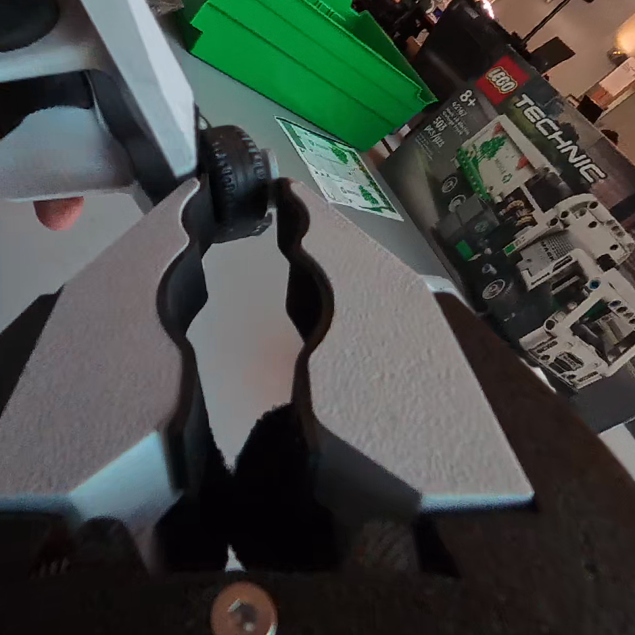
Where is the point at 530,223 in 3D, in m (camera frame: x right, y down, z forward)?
(0.204, -0.098, 0.552)

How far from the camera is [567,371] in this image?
53.2 centimetres

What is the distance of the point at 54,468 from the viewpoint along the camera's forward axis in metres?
0.066

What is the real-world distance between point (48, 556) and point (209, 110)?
1.393 feet

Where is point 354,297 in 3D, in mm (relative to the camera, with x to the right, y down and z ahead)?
(6, -4, 95)

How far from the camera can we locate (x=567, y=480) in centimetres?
7.3

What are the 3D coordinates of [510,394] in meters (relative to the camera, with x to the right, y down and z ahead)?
(0.026, 0.010, 0.082)

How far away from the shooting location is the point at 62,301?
0.290 ft

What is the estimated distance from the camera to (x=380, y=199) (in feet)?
1.939

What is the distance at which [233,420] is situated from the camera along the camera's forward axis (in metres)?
0.255

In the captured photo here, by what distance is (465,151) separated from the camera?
1.937ft

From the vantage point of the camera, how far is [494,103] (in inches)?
22.51

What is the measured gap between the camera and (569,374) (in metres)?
0.531
